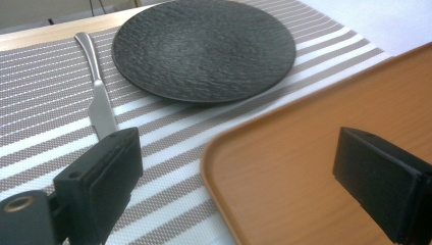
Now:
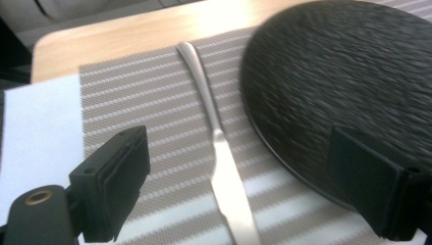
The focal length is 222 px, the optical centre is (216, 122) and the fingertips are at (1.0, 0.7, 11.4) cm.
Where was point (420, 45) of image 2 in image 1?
[248, 21]
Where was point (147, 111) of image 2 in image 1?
[44, 76]
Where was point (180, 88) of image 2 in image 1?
[75, 61]
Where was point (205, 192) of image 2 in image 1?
[83, 117]
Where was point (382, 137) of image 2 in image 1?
[216, 70]
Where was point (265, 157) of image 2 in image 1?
[135, 92]
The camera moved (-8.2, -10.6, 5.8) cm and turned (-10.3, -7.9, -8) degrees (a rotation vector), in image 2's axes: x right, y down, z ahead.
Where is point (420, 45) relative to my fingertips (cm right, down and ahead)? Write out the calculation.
Match in image 1: (248, 21)
Lens distortion: small
Without the rotation = (248, 21) rotated by (10.3, 7.9, 8) degrees = (304, -28)
Parallax in x = 304 - 420 = -116 px
Pixels from centre = 304 - 216 = 88 px
Depth = (focal length · move right - pixels from centre · move ahead) / parallax = (222 · (-8.2) - 88 · 5.8) / (-116) = (-1820.4 - 510.4) / (-116) = -2330.8 / (-116) = 20.1 cm
Right of the camera ≈ 18.7 cm
Down from the camera ≈ -7.1 cm
From the fingertips = (right, down, depth) - fingertips = (18.7, -7.1, 20.1) - (1.0, 0.7, 11.4) = (17.7, -7.8, 8.7) cm
Would closing now pinch that exact spot? no
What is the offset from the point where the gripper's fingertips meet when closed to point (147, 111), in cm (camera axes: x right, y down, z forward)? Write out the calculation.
Match in image 1: (44, 76)
Lens distortion: small
Without the rotation = (44, 76) rotated by (10.3, 7.9, 8) degrees = (90, 17)
Parallax in y = 17 - 111 = -94 px
Pixels from centre = 17 - 122 = -105 px
Depth = (focal length · move down - pixels from centre · move ahead) / parallax = (222 · (-10.6) - (-105) · 5.8) / (-94) = (-2353.2 - (-609)) / (-94) = -1744.2 / (-94) = 18.6 cm
Right of the camera = (x - centre x) · depth / focal length = (147 - 216) · 18.6 / 222 = -5.8 cm
Down from the camera = (y - centre y) · depth / focal length = (111 - 122) · 18.6 / 222 = -0.9 cm
From the fingertips = (right, down, depth) - fingertips = (-5.8, -0.9, 18.6) - (1.0, 0.7, 11.4) = (-6.8, -1.6, 7.2) cm
Would closing now pinch that exact spot? no
